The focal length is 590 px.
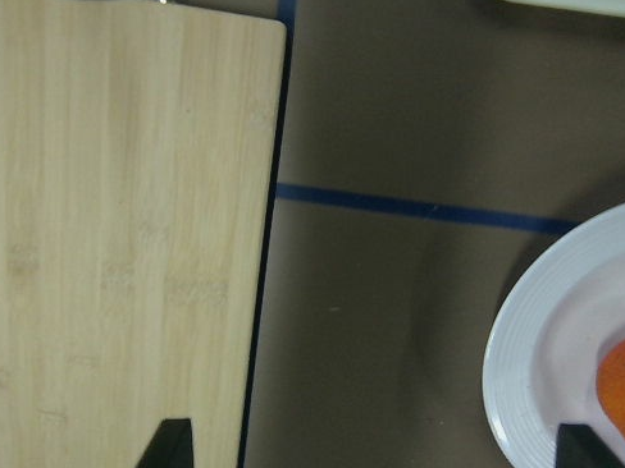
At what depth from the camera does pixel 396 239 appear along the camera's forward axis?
35.9cm

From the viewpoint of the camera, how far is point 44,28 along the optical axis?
31.7cm

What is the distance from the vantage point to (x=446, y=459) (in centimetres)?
40.7

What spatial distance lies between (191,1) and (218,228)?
125 mm

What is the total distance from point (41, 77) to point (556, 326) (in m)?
0.33

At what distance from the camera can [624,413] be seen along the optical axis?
0.34 m

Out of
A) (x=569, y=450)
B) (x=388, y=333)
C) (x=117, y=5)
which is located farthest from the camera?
(x=388, y=333)

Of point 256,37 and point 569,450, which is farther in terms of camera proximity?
point 256,37

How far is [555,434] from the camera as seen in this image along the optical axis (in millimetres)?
380

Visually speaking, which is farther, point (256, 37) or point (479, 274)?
point (479, 274)

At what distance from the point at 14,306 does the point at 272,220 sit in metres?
0.17

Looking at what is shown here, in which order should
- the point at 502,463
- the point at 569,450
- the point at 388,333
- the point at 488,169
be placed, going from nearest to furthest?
1. the point at 569,450
2. the point at 488,169
3. the point at 388,333
4. the point at 502,463

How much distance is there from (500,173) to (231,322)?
18.6 cm

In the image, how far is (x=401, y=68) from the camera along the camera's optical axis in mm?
328

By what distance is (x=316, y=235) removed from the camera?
358mm

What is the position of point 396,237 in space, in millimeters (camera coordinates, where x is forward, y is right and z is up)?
(358, 51, -2)

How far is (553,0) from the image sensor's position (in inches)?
12.17

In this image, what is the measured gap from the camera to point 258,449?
407 millimetres

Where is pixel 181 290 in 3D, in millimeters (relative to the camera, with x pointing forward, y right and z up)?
(363, -80, -35)

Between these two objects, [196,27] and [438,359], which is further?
[438,359]

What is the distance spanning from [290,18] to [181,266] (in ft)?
0.51

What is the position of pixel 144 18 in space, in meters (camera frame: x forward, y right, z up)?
(0.316, -0.089, 0.114)

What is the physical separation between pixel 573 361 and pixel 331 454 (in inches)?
6.76
